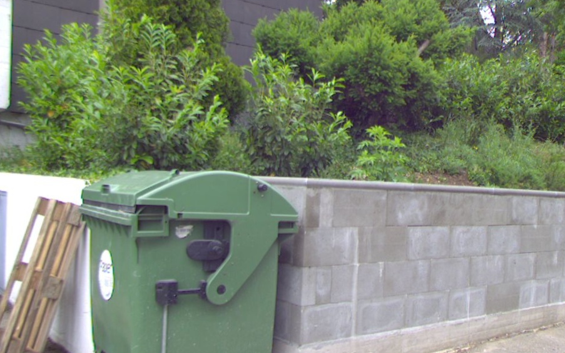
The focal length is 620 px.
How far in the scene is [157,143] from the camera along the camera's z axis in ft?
16.7

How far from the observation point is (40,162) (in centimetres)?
772

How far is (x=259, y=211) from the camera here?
371cm

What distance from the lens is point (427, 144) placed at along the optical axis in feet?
27.3

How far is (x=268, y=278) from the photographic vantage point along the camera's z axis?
3.85 m

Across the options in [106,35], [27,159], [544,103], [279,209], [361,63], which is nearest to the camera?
[279,209]

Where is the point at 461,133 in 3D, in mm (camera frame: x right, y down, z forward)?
(2582, -605, 8746)

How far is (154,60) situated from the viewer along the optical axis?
5510 mm

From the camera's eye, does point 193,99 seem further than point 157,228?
Yes

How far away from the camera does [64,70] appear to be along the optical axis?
682 cm

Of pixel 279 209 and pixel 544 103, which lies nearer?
pixel 279 209

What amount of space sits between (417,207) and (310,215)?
39.8 inches

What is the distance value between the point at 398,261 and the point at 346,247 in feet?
1.71

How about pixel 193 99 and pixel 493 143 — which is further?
pixel 493 143

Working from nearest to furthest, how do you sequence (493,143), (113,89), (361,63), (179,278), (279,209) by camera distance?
1. (179,278)
2. (279,209)
3. (113,89)
4. (361,63)
5. (493,143)

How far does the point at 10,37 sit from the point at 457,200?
624 cm

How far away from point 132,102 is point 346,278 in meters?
2.62

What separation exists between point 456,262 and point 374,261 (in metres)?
0.92

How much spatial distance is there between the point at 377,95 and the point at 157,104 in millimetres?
2732

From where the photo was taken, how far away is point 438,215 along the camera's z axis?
15.7 feet

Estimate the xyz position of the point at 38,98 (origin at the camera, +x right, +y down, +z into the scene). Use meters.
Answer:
(-2.61, -0.81, 7.13)

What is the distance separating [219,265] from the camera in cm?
361

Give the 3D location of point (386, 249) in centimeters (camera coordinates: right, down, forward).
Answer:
(77, 51, 445)
